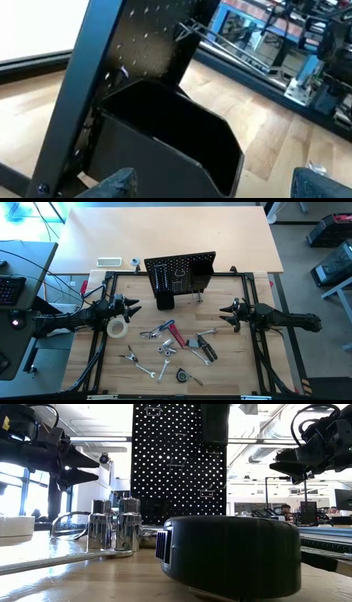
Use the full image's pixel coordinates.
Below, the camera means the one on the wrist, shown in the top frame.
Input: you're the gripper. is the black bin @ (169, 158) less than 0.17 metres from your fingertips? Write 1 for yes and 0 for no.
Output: 1
